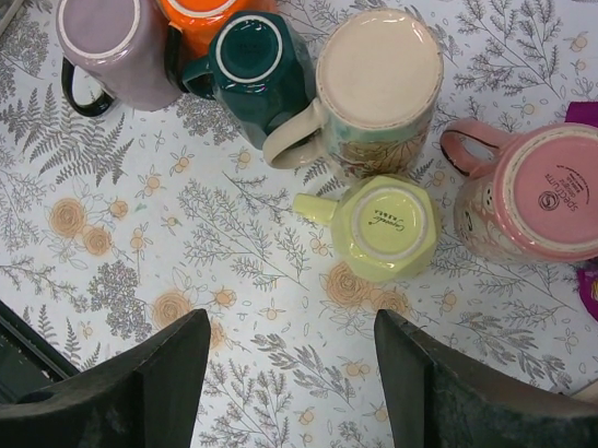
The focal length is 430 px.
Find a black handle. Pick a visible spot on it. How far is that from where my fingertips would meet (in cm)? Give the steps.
Where the fingertips would meet: pixel (288, 321), depth: about 14.9 cm
Black handle: pixel (174, 37), depth: about 34.0 cm
Ahead = object depth - fingertip depth = 34.0 - 14.9 = 19.1 cm
Right of the fingertips: about -9.4 cm
Down from the fingertips: about -20.2 cm
Straight-line distance = sqrt(ahead^2 + right^2 + down^2) = sqrt(19.1^2 + (-9.4)^2 + (-20.2)^2) = 29.3 cm
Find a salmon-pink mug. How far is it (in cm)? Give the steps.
Pixel: (553, 196)
Edge pixels: (540, 129), (540, 261)
Size in pixels = 261 - 129 = 132 px
Physical size: about 8.0 cm
Distance = focal length * physical size / size in pixels = 430 * 8.0 / 132 = 26.1 cm
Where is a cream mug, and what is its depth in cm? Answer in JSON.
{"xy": [380, 63], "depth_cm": 25.0}
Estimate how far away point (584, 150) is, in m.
0.254
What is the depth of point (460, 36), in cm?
37.6
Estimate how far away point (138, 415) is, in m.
0.084
